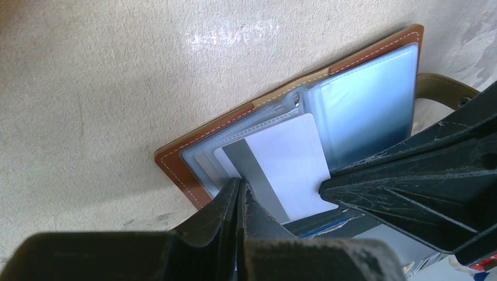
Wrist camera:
[request] Find the left/right offset of the brown card holder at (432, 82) relative to the tips of the gripper. No need to be exact.
[reply] Probably 128 millimeters to the right.
[request] How deep is the brown card holder relative to the fingertips, in the gripper's pointing direction? No need to be exact.
[reply] Around 59 millimeters forward.
